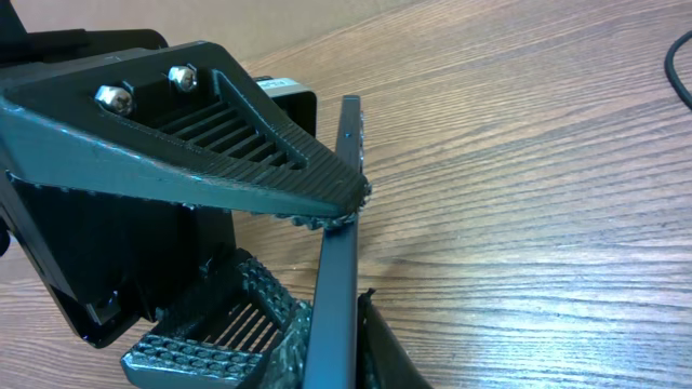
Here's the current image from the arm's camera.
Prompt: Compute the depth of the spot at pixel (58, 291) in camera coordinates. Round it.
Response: About 12 centimetres.

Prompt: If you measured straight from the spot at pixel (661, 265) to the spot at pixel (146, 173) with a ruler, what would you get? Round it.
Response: Around 26 centimetres, point to point.

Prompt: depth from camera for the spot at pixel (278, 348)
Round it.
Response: Somewhere near 7 centimetres.

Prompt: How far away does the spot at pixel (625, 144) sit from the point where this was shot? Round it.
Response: Around 25 centimetres.

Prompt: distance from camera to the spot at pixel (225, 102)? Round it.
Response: Roughly 10 centimetres.

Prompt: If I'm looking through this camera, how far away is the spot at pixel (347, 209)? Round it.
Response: 8 centimetres, roughly.

